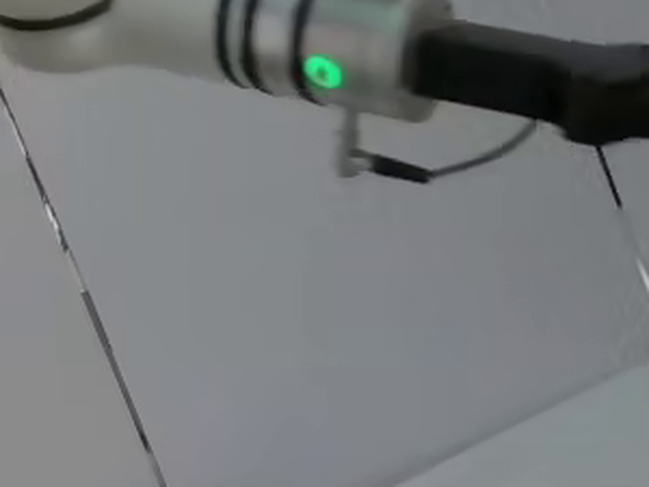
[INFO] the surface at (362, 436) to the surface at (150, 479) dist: 155mm.
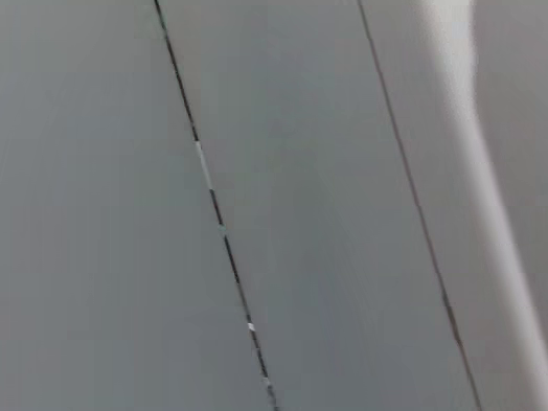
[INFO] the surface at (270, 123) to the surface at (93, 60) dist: 276mm.
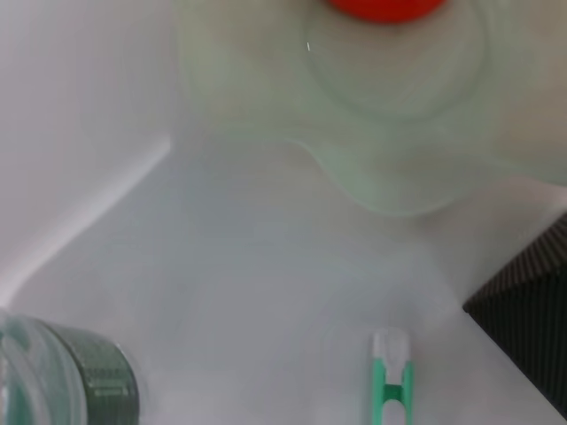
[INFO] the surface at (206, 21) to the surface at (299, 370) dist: 169mm.
